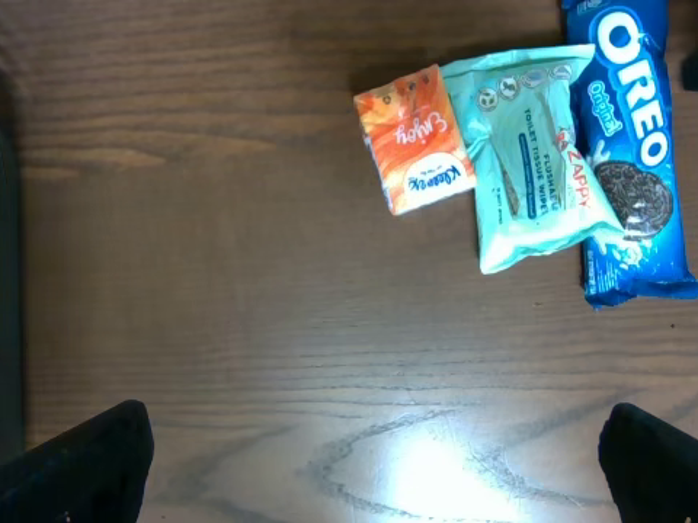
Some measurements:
Distance of the point at [213, 167] from camera < 62 cm? Return a boolean.
Answer: true
Which is nearer in depth, the orange packet near [412, 141] or the point at [13, 128]?
Answer: the orange packet near [412, 141]
What's the camera depth reading for the green wipes near [531, 157]?
Answer: 25.5 cm
What's the distance to the point at [67, 310] from the camera position?
Answer: 32.9 cm
Which lies at a shorter distance from the camera: the point at [99, 469] or the point at [37, 167]?
Answer: the point at [99, 469]
Quick sanity check: the point at [349, 211] more than 20 cm out from the camera? Return a boolean.
Answer: true
Find the distance between the orange packet near [412, 141] and the green wipes near [531, 157].
Answer: 6.7 cm
Is the point at [374, 406] in excess of 10 cm from the lens? Return a boolean.
Answer: true
